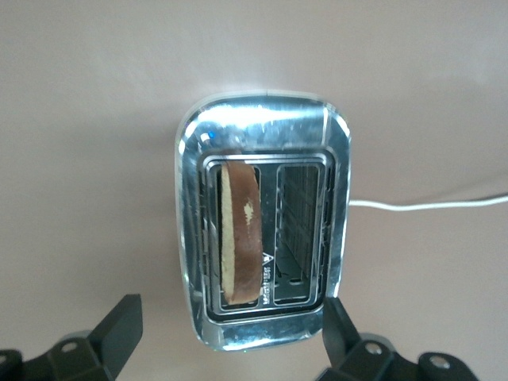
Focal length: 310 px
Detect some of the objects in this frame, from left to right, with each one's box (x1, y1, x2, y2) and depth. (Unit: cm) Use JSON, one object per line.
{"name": "silver metal toaster", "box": [175, 92, 350, 351], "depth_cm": 25.4}
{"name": "brown bread slice", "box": [221, 160, 263, 305], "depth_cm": 20.1}

